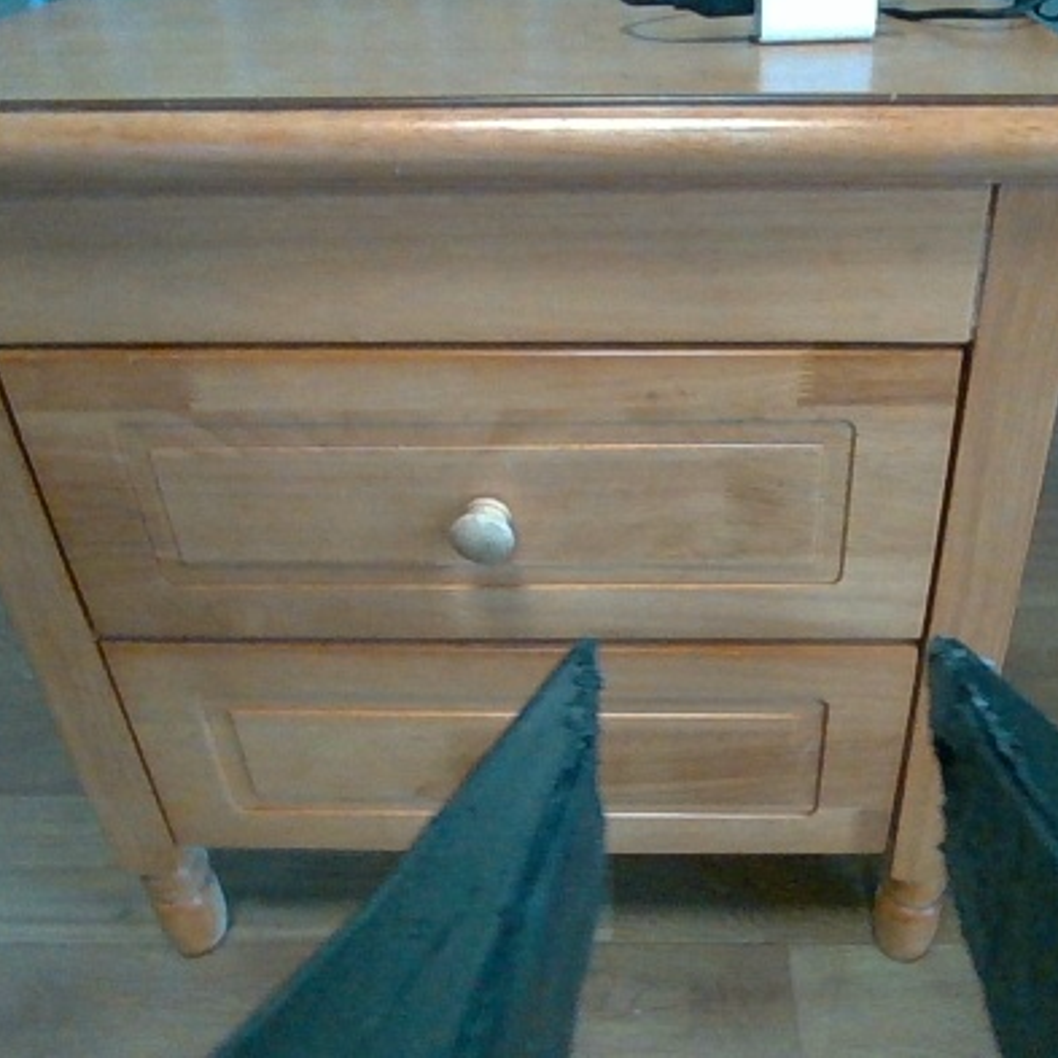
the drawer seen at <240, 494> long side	37 cm
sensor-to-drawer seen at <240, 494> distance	44 cm
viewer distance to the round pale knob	43 cm
